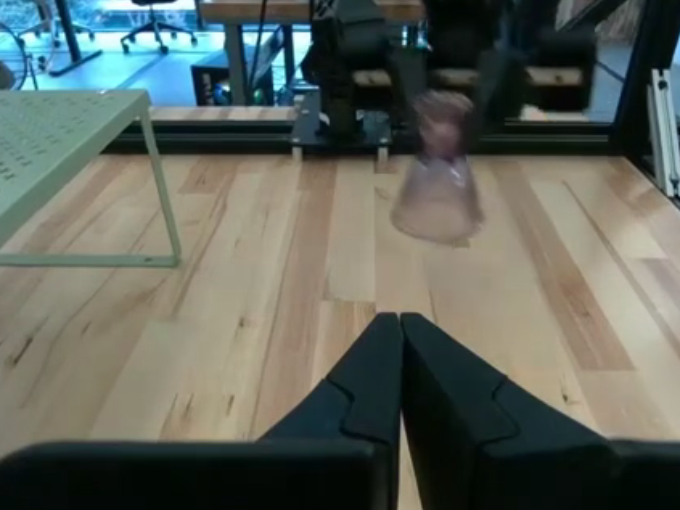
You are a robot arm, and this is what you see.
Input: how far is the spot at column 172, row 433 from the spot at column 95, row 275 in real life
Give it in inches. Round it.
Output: Approx. 8 inches.
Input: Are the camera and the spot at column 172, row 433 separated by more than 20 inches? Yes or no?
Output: No.
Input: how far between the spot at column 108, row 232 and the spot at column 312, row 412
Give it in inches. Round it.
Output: Approx. 21 inches.
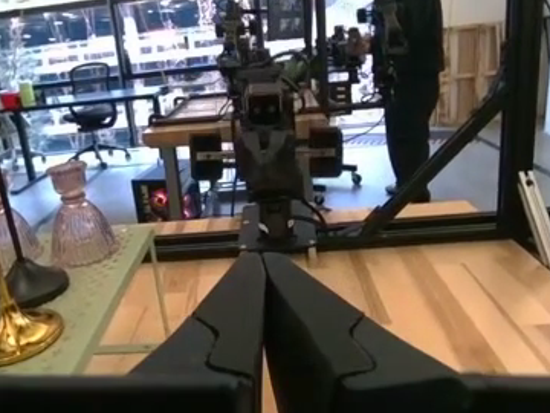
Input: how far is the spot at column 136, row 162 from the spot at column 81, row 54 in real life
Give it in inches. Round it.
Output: Approx. 44 inches.
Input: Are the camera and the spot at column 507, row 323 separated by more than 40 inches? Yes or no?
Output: No.
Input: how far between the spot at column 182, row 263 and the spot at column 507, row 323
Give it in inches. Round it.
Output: Approx. 19 inches.
